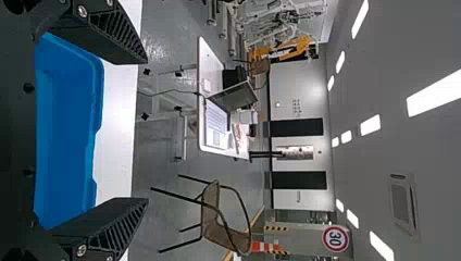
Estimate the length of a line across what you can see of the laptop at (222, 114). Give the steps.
Actual size ≈ 35.8 cm
Endpoints: (205, 141), (243, 81)
Apparent size = sqrt((243 - 205)^2 + (141 - 81)^2) = 71 px
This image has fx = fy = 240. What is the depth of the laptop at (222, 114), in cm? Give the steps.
Depth = focal length * actual size / apparent size = 240 * 35.8 / 71 = 121.0 cm
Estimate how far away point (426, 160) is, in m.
2.927
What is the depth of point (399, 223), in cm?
364.6
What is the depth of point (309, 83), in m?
8.409
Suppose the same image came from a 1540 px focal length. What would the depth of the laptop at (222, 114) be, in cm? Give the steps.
Depth = focal length * actual size / apparent size = 1540 * 35.8 / 71 = 776.5 cm
